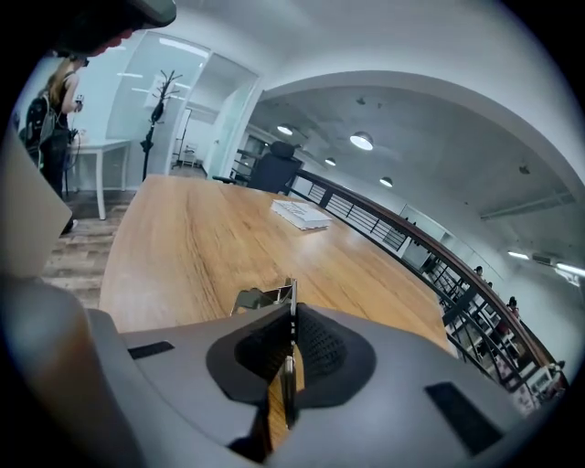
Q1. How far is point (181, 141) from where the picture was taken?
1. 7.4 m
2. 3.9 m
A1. 2

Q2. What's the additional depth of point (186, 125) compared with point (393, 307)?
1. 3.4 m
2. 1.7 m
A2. 1

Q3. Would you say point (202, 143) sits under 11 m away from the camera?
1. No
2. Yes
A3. 2

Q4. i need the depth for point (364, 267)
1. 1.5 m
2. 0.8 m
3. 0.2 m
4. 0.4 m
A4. 4

